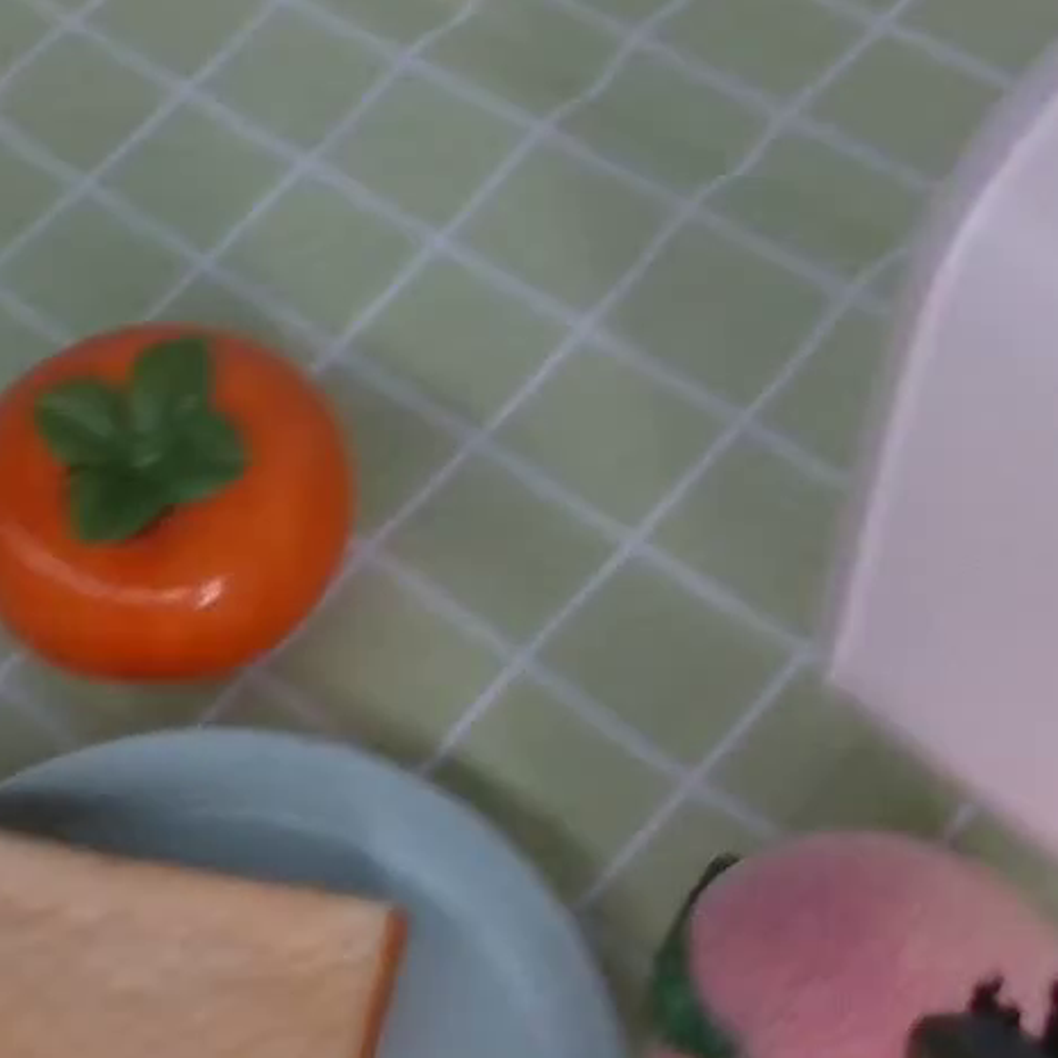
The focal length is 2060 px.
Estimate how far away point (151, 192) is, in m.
0.585
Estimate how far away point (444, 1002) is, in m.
0.435
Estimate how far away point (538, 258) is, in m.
0.541
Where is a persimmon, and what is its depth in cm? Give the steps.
Position in the image: (153, 451)
Endpoints: (156, 326), (156, 679)
Size in pixels = 679 − 326 = 353 px
Actual size ≈ 8.1 cm
Distance from the camera = focal length × actual size / size in pixels = 2060 × 8.1 / 353 = 47.3 cm
